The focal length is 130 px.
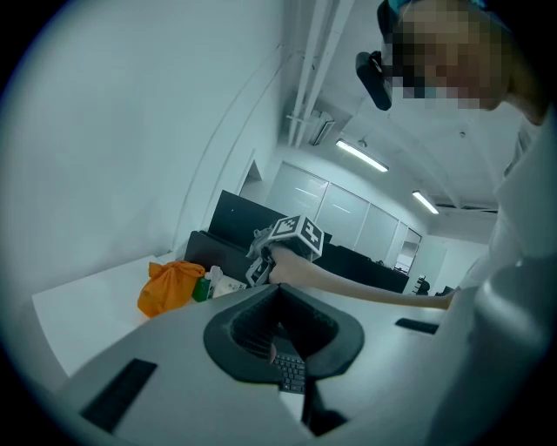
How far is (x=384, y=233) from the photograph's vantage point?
297.0 cm

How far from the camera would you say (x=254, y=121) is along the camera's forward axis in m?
1.19

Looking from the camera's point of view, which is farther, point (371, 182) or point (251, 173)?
point (371, 182)

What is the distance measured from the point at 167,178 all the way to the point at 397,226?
4651 mm

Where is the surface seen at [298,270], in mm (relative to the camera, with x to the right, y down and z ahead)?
(30, 72, 184)

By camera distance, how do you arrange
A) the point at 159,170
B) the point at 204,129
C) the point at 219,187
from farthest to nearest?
the point at 219,187 > the point at 204,129 > the point at 159,170

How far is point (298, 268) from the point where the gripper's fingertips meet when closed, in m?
0.08

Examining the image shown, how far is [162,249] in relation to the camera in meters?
0.66

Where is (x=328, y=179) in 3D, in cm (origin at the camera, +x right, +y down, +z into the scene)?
(119.7, -96.5, 288.5)

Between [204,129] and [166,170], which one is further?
[204,129]

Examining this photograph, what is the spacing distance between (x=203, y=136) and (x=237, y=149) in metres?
0.52

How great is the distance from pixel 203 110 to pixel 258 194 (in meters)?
2.31

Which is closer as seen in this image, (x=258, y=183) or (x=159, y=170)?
(x=159, y=170)

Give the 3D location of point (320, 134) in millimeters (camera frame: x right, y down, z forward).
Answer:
(893, -1779, 2350)

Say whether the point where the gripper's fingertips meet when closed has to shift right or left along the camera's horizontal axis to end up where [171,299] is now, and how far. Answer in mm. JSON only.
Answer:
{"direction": "left", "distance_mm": 327}

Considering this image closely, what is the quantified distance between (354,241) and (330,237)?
2856 mm

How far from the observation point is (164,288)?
30.6cm

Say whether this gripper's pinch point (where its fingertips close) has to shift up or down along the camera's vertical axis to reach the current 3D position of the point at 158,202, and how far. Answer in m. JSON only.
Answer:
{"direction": "up", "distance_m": 0.150}

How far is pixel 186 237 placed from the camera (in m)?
0.90

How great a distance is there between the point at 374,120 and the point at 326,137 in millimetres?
1250

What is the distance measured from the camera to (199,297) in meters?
0.44

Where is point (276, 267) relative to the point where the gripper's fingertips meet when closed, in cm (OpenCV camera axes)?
(-0.9, 2.7, 11.0)

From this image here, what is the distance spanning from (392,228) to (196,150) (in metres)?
4.37

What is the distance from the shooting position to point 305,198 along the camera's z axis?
2917 mm

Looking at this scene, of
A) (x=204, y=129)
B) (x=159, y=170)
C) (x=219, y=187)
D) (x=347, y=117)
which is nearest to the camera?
(x=159, y=170)

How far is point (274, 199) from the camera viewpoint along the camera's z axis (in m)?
2.90

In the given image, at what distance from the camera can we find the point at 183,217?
78.6 cm
